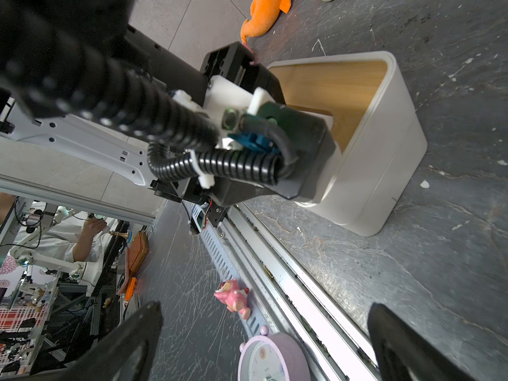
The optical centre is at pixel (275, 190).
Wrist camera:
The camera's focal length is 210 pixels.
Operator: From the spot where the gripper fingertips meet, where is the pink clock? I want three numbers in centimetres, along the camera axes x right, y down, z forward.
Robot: (0.6, 12.7, 14.5)
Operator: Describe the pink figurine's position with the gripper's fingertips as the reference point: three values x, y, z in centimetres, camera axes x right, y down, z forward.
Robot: (-5.5, 9.4, 22.2)
